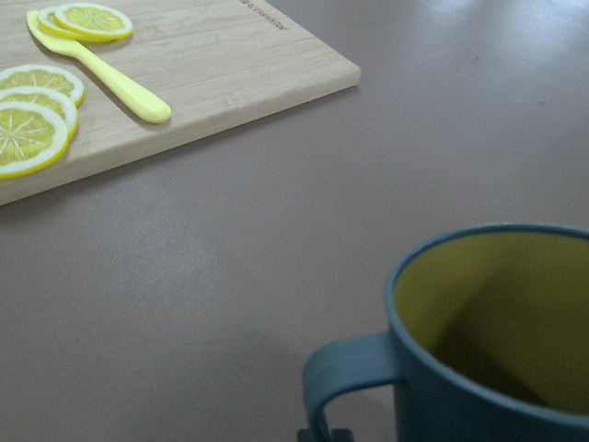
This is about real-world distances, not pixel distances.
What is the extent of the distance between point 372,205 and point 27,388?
22.1cm

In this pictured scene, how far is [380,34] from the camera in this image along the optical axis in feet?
1.637

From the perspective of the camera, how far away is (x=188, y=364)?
0.201 meters

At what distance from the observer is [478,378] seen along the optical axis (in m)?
0.155

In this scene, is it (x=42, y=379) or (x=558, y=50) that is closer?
(x=42, y=379)

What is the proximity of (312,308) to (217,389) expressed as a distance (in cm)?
6.7

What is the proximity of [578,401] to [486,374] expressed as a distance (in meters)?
0.029

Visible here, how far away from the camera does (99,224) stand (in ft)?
0.797

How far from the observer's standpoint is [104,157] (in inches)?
10.30

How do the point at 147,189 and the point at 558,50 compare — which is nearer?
the point at 147,189

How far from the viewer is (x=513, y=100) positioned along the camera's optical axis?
17.91 inches

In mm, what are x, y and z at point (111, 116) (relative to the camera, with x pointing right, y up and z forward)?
(-120, 70, 280)

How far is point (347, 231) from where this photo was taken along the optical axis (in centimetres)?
27.8

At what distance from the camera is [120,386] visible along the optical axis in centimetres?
18.8

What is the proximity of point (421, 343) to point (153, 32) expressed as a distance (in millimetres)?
342

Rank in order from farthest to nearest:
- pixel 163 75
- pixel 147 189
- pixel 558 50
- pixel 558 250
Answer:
pixel 558 50
pixel 163 75
pixel 147 189
pixel 558 250

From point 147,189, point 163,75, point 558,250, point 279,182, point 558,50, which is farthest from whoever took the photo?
point 558,50

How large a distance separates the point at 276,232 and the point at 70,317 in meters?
0.120

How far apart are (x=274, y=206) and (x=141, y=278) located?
3.77 inches

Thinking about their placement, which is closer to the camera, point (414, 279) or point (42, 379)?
point (414, 279)

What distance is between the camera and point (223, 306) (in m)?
0.224

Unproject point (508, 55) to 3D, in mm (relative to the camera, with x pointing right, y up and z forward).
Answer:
(268, 211, 535)

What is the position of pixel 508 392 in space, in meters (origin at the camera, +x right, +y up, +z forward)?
(0.077, -0.061, 0.154)
